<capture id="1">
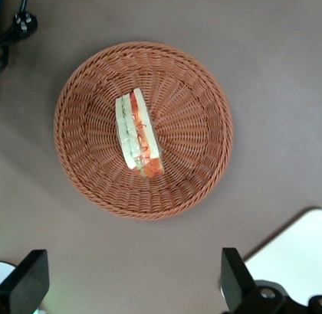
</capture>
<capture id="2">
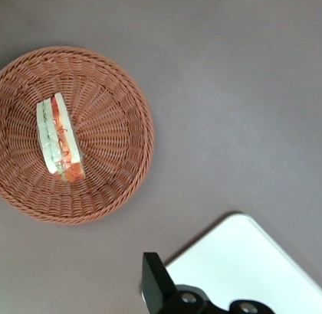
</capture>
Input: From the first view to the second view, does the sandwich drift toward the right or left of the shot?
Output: left
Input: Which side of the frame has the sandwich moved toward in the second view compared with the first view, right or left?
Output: left
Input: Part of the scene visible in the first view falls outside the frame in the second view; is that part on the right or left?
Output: left
